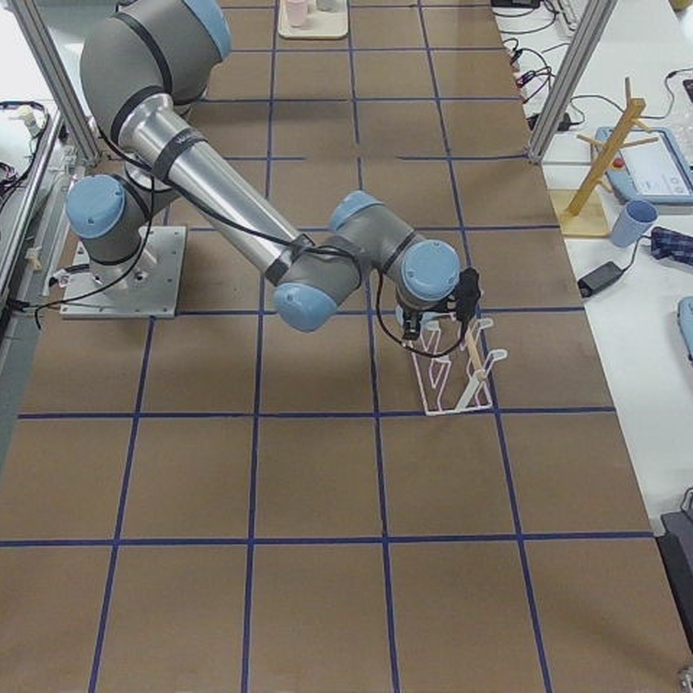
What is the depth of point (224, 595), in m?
0.904
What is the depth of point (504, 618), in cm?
88.2
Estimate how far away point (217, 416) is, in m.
1.061
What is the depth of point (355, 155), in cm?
143.3
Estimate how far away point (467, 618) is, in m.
0.883
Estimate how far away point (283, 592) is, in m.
0.906
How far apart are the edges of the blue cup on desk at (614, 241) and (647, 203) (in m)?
0.115
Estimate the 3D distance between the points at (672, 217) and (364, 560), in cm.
121.0
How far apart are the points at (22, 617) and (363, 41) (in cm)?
174.5
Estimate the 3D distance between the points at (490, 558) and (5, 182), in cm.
234.7
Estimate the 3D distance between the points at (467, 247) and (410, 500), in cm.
61.4
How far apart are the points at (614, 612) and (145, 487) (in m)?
0.840
